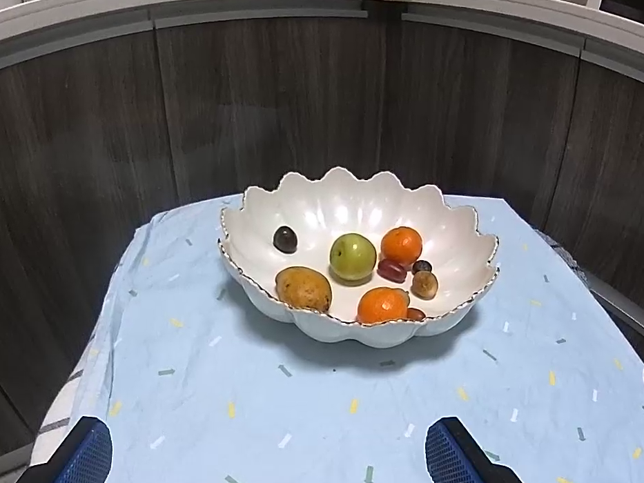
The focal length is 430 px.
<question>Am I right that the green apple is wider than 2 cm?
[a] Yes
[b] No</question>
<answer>[a]</answer>
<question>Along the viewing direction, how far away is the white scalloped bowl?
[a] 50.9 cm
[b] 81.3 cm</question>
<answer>[a]</answer>
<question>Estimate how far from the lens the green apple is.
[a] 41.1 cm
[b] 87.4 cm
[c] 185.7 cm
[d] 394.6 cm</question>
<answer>[a]</answer>
